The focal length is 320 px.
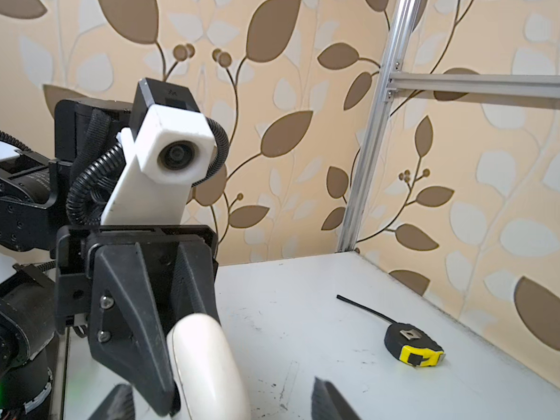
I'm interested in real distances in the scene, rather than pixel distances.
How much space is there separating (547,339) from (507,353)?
6.1 centimetres

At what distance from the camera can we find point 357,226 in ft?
3.162

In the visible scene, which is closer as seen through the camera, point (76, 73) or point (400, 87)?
point (76, 73)

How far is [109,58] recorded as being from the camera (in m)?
0.522

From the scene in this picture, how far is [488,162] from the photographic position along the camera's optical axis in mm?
696

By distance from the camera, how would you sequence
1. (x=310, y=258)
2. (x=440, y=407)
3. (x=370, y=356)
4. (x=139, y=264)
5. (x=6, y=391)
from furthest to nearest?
1. (x=310, y=258)
2. (x=370, y=356)
3. (x=440, y=407)
4. (x=6, y=391)
5. (x=139, y=264)

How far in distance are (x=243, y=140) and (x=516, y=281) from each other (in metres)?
0.570

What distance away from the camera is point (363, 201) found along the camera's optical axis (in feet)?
3.096

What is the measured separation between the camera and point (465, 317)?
2.392ft

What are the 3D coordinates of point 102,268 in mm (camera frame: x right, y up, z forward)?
(-95, -29, 153)

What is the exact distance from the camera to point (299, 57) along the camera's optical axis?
718 mm

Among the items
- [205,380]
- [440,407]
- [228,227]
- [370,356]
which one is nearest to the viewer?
[205,380]

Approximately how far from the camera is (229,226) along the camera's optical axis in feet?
2.526

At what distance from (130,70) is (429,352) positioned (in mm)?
672

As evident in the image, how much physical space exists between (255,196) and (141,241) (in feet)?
1.992

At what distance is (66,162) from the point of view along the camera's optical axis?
0.758 ft

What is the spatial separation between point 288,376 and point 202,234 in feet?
1.080

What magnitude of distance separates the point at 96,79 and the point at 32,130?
0.141 meters

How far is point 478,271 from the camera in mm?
712

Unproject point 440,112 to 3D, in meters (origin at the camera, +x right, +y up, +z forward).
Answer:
(0.332, 0.194, 0.772)

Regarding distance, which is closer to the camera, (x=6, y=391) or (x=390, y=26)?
(x=6, y=391)

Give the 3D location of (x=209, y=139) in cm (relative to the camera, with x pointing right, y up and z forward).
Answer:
(-3.7, 3.4, 16.1)

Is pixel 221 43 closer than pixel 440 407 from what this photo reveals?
No
